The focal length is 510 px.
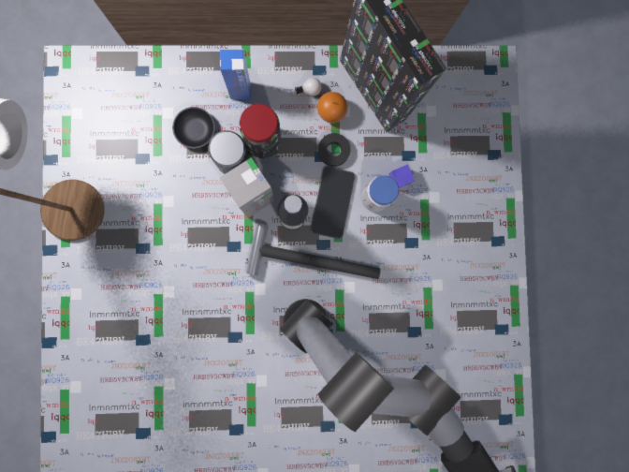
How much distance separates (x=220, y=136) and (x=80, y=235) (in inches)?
14.69

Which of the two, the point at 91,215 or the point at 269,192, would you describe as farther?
the point at 91,215

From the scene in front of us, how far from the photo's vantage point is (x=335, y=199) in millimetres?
1114

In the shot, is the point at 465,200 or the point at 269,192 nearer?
the point at 269,192

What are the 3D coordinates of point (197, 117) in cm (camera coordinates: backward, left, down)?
(-111.3, 25.4, -25.9)

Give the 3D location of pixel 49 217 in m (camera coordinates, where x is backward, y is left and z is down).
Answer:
(-1.077, 0.560, -0.039)

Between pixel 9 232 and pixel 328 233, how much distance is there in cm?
122.9

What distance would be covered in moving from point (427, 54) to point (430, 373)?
1.680 ft

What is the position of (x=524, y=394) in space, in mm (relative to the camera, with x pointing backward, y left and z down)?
(-1116, -461, 348)

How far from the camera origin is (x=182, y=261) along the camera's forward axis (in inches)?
43.24

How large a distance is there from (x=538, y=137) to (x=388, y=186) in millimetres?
1090

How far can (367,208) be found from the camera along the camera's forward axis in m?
1.109

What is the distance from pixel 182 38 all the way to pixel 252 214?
892mm

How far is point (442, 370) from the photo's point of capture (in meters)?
1.111

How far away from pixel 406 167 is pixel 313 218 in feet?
0.754

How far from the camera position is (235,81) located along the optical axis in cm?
101.3

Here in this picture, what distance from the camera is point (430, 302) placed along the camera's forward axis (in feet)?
3.669

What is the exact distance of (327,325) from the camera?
3.215 ft

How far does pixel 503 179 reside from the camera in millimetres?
1142

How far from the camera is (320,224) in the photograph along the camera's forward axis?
110.9cm
